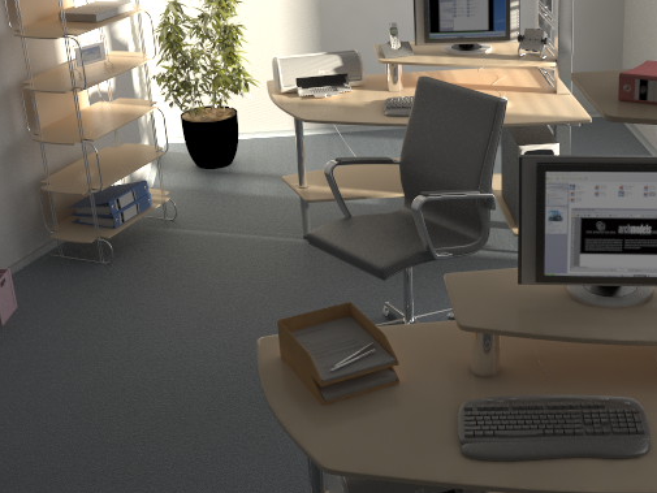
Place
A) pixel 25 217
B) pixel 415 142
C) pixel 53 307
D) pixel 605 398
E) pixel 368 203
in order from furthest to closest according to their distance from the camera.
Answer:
pixel 368 203 > pixel 25 217 > pixel 53 307 > pixel 415 142 > pixel 605 398

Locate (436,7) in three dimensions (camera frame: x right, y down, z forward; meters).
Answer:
(0.52, -1.16, 5.58)

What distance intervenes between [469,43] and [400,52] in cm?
34

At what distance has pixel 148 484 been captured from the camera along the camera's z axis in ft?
13.3

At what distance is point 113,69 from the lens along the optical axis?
5.74m

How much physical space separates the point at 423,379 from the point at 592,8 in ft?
15.5

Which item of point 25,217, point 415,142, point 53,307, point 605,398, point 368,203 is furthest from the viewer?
point 368,203

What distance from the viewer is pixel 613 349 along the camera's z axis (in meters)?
3.21

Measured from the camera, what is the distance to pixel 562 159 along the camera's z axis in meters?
3.00

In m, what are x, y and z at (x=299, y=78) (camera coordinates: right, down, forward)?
(-0.14, -0.83, 5.78)

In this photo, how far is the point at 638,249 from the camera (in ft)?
10.0

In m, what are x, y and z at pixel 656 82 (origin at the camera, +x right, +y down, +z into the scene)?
(0.81, -0.41, 2.80)

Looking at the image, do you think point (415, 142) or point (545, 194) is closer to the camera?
point (545, 194)

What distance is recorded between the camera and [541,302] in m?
3.16

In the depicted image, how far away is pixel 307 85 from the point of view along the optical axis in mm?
5772

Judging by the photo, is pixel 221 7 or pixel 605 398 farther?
pixel 221 7

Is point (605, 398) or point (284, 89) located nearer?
point (605, 398)

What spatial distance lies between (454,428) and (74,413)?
208 centimetres

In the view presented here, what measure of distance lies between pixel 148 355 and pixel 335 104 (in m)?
1.50

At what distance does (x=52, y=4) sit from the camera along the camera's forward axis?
5726 millimetres

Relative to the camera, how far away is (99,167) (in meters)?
5.59

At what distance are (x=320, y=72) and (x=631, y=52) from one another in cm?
244

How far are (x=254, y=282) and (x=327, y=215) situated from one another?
2.82 ft
